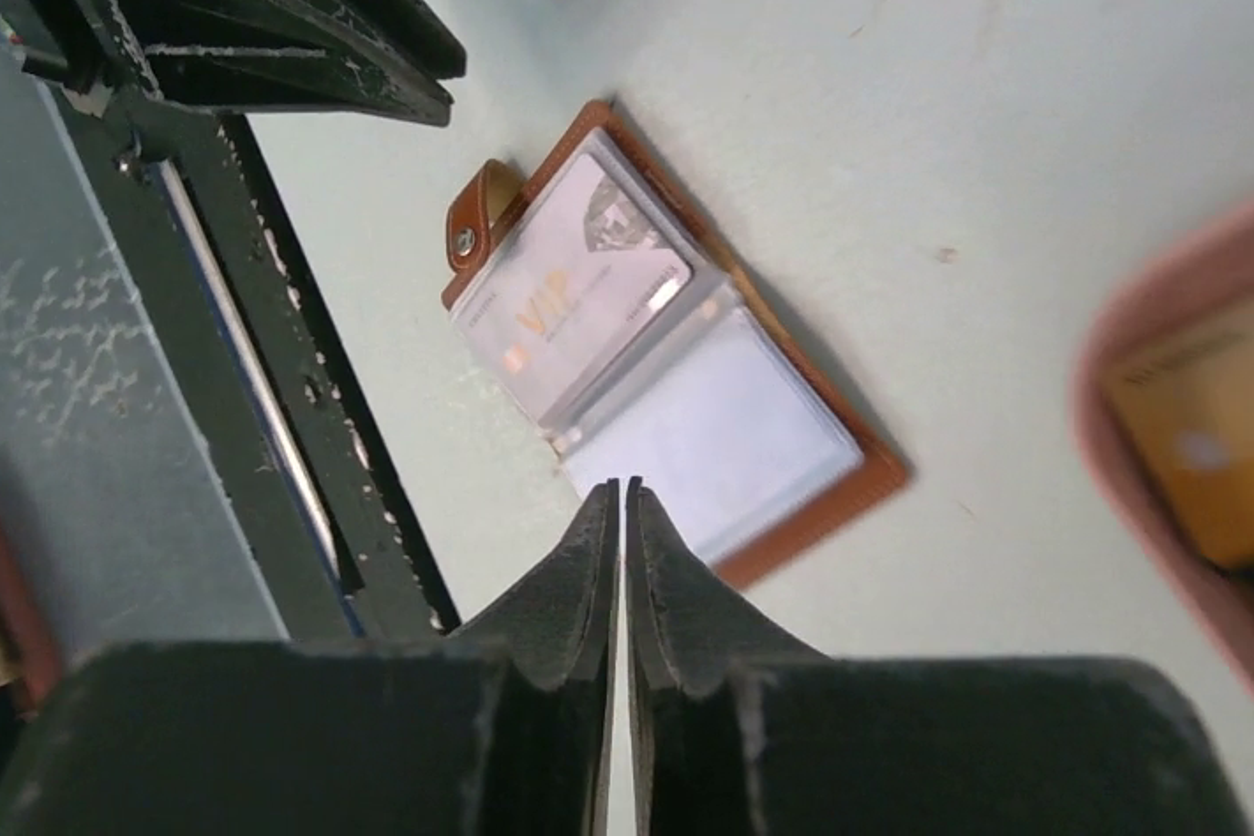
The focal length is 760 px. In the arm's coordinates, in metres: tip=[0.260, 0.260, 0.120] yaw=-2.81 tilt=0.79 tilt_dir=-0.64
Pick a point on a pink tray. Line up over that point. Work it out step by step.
Pink tray: pixel (1253, 249)
Spot straight below the gripper: (782, 395)
Gap right in the image ≈ 0.107 m
Gap up in the image ≈ 0.047 m
Image right, in the arm's axes = (cos(yaw), sin(yaw)) = (cos(-2.81), sin(-2.81)) = (-0.946, -0.326)
Image up, in the arm's axes = (-sin(yaw), cos(yaw)) = (0.326, -0.946)
Move = gap right * image right + gap up * image up = 0.107 * (-0.946, -0.326) + 0.047 * (0.326, -0.946) = (-0.086, -0.079) m
New position = tip + move = (0.260, 0.260) + (-0.086, -0.079) = (0.174, 0.181) m
Distance to move = sqrt((-0.086)^2 + (-0.079)^2) = 0.117 m
Lined up before the move (within 0.02 m)? 0.117 >= 0.02, so no
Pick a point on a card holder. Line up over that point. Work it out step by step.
Card holder: pixel (739, 325)
Spot straight below the gripper: (782, 395)
Gap right in the image ≈ -0.014 m
Gap up in the image ≈ 0.020 m
Image right, in the arm's axes = (cos(yaw), sin(yaw)) = (cos(-2.81), sin(-2.81)) = (-0.946, -0.326)
Image up, in the arm's axes = (-sin(yaw), cos(yaw)) = (0.326, -0.946)
Move = gap right * image right + gap up * image up = -0.014 * (-0.946, -0.326) + 0.020 * (0.326, -0.946) = (0.020, -0.014) m
New position = tip + move = (0.260, 0.260) + (0.020, -0.014) = (0.280, 0.246) m
Distance to move = sqrt(0.020^2 + (-0.014)^2) = 0.024 m
Lined up before the move (within 0.02 m)? 0.024 >= 0.02, so no
